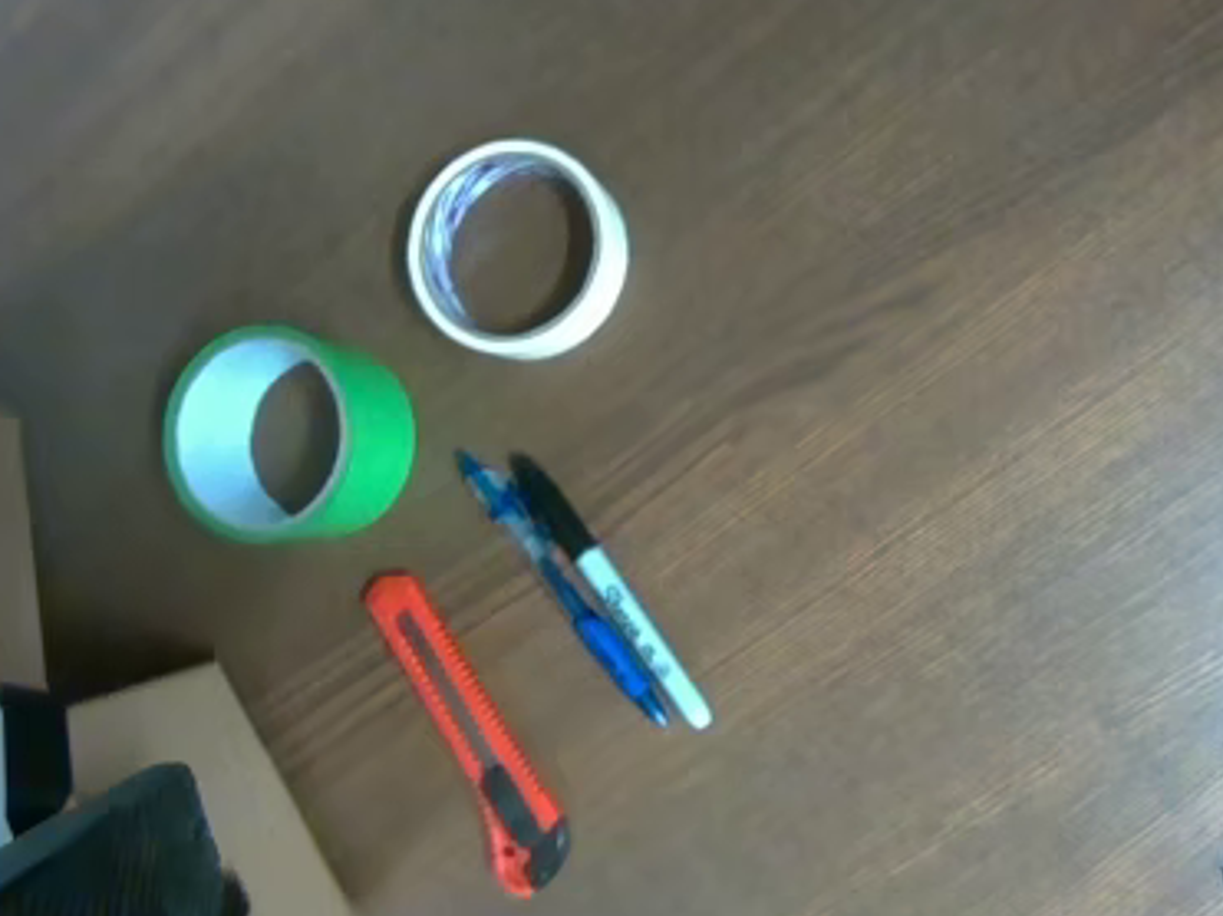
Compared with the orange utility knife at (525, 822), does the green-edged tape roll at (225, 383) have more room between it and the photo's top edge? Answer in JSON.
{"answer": "no"}
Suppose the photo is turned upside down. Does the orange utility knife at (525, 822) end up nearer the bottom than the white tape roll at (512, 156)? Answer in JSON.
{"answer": "no"}
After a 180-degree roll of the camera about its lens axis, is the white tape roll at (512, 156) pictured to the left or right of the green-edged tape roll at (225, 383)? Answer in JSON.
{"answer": "left"}
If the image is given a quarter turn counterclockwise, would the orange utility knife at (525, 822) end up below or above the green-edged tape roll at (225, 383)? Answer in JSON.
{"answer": "above"}
